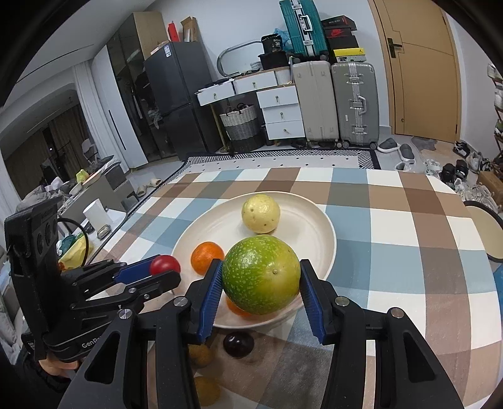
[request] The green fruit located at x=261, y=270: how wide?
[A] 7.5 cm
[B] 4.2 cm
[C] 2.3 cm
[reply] B
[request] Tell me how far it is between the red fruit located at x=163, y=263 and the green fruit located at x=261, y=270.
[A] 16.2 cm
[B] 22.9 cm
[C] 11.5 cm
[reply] C
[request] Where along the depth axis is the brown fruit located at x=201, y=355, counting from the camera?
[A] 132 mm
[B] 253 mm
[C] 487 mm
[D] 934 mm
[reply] A
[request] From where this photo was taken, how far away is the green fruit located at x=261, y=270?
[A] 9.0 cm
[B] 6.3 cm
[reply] A
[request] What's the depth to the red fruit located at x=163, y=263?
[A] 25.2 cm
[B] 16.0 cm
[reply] B
